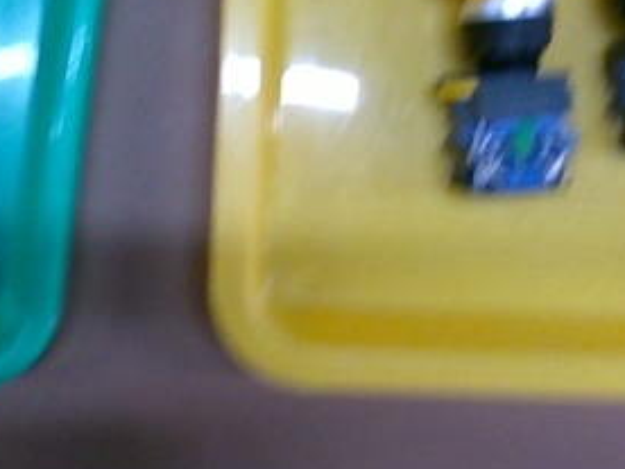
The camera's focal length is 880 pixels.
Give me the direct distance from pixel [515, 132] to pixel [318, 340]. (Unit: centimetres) 9.7 centimetres
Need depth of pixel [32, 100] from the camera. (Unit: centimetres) 30.1 centimetres
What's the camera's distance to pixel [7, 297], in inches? 11.9 inches
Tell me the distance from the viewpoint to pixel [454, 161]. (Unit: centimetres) 33.7 centimetres
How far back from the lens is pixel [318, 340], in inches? 12.3 inches
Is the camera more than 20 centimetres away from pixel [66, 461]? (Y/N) Y
